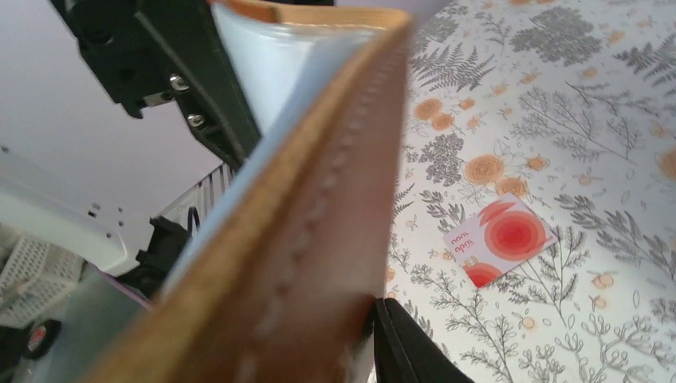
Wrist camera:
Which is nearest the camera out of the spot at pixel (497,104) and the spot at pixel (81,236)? The spot at pixel (81,236)
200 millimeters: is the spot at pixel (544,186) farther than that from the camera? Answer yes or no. Yes
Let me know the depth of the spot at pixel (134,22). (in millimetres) About 113 millimeters
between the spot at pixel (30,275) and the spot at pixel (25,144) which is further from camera The spot at pixel (30,275)
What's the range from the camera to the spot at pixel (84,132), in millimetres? About 601 millimeters
